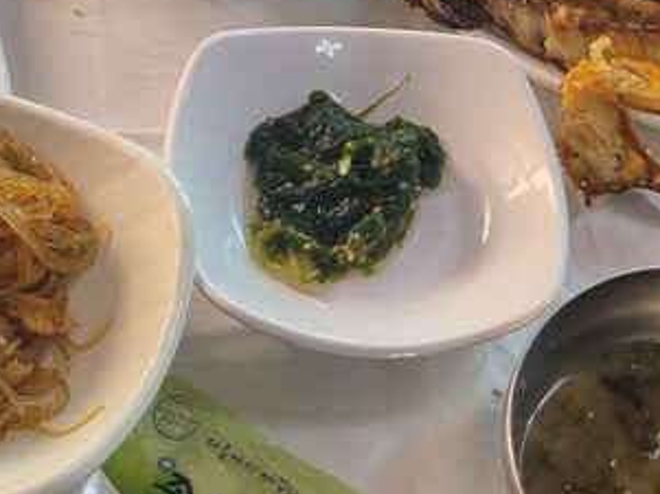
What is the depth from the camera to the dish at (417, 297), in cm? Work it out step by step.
Edge pixels: (179, 191), (567, 191)
Physical span parallel to the image plane ≈ 13.1 cm
Apparent span = 567 − 179 = 388 px
Focal length ≈ 1480 px
Depth = focal length × physical span / apparent span = 1480 × 13.1 / 388 = 50.0 cm
